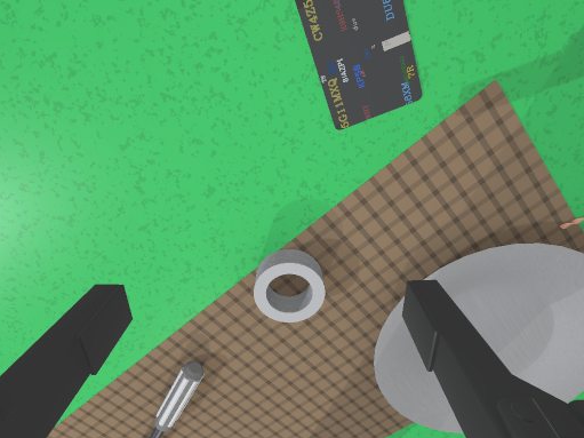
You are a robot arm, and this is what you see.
what is distance of the screwdriver seen at 177,398 to the camera
A. 0.26 metres
B. 0.09 metres
C. 0.45 metres
D. 0.15 metres
=> A
What is the distance between point 546,79 and the plate seen at 509,315, measured point to point?
A. 0.35 metres
B. 0.17 metres
=> B
So how much further back is point 2,309 than point 546,79, then?
A. 0.06 metres
B. 0.11 metres
=> A
How far away from the viewer does point 372,429 sit?
A. 0.31 metres
B. 0.48 metres
C. 0.19 metres
D. 0.77 metres
=> A
How long would a straight line from the card seen at 361,56 to the screwdriver seen at 177,398 be?
A. 0.28 metres
B. 0.53 metres
=> A
what is distance between point 2,309 and point 372,429
A. 0.09 metres
B. 0.33 metres
C. 0.17 metres
D. 0.05 metres
=> B
